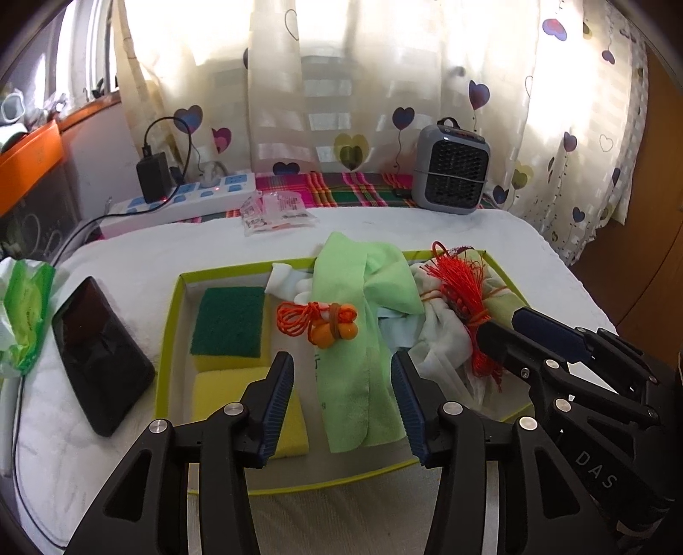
Could you figure out which of point <209, 348> and point <430, 141> is farther away? Use a full sentence.
When point <209, 348> and point <430, 141> are compared by camera distance, the farther is point <430, 141>.
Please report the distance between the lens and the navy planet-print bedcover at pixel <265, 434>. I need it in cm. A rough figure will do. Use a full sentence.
I don't see any navy planet-print bedcover in this image.
Locate a green-rimmed box and estimate the distance from the camera (cm).
<169, 342>, 14 centimeters
Can you tell me whether point <477, 421> or point <337, 470> is closer to the camera? Use a full sentence.
Between point <477, 421> and point <337, 470>, the one closer to the camera is point <477, 421>.
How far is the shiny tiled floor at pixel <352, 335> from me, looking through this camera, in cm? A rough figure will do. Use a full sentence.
I'd need a view that shows the shiny tiled floor, and this one doesn't.
is there a light green cloth here
Reply YES or NO.
YES
